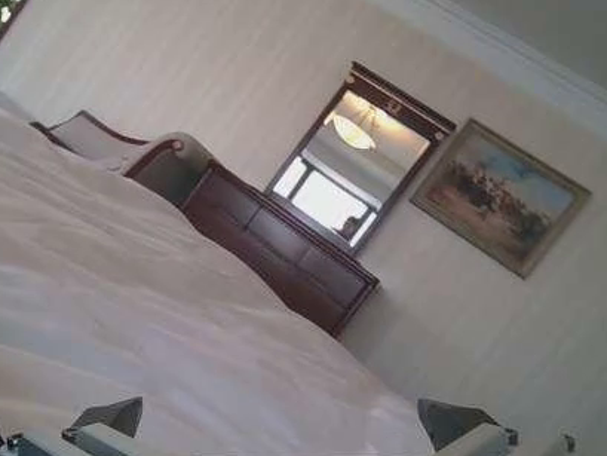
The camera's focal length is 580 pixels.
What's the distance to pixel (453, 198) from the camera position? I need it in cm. 353.4cm
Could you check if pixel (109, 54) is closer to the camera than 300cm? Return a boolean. false
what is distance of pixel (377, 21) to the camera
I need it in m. 3.780m
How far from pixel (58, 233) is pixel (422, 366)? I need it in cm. 311.8cm
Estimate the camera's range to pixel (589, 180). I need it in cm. 345.3cm
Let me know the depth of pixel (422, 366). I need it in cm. 342.6cm
